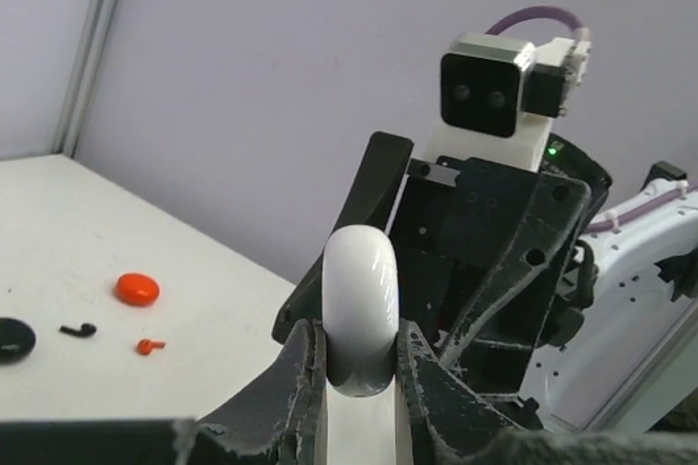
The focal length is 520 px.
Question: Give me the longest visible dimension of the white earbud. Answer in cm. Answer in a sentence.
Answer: The physical length of the white earbud comes to roughly 4.5 cm.

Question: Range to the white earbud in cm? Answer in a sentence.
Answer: Looking through the camera, the white earbud is about 12.8 cm away.

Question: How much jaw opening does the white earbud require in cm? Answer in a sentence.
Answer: The white earbud is roughly 1.9 cm across.

